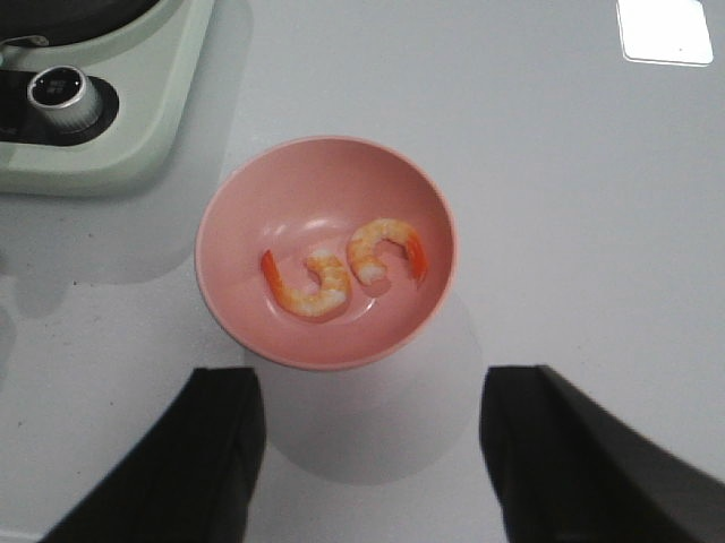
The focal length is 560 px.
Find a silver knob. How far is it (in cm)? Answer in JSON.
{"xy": [61, 91], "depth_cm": 30.1}
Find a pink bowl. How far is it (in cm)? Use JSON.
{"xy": [298, 200], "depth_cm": 33.2}
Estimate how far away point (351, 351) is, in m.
0.30
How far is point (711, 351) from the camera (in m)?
0.32
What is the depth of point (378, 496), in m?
0.29
